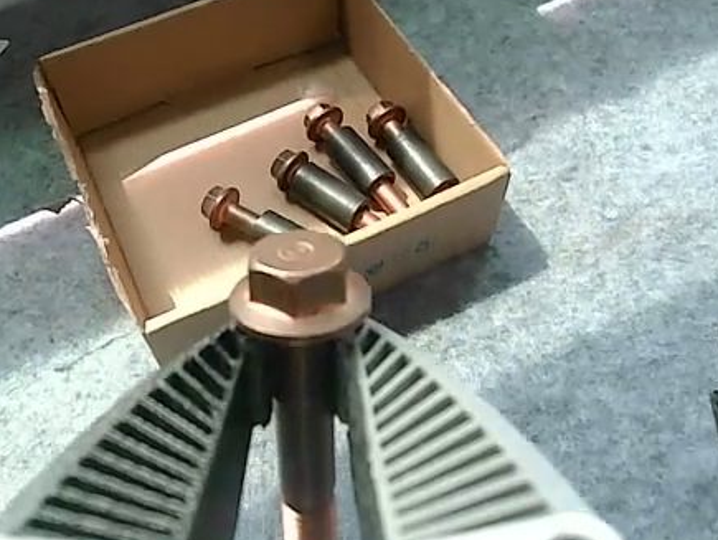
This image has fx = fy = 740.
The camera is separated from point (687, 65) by 39 cm.
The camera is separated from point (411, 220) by 28 cm.
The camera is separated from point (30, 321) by 31 cm.
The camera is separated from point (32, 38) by 40 cm.
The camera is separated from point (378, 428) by 9 cm.
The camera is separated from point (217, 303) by 26 cm.
